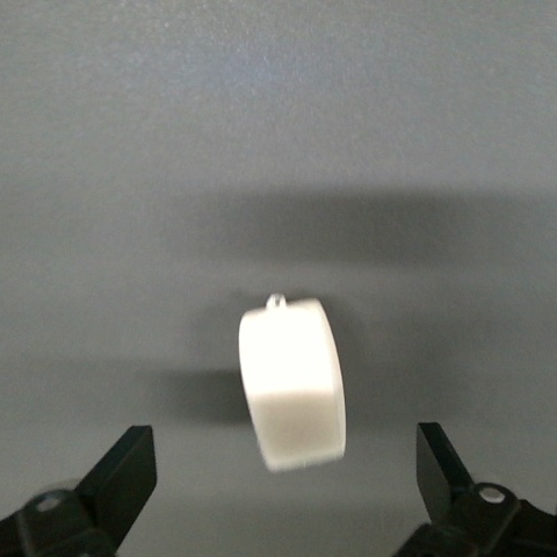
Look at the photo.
Q: How far must the end effector travel sideways and vertically to aim directly at the bun? Reply in plain English.
A: The sideways and vertical offset from the gripper's axis to the bun is 0.2 cm right and 2.5 cm up.
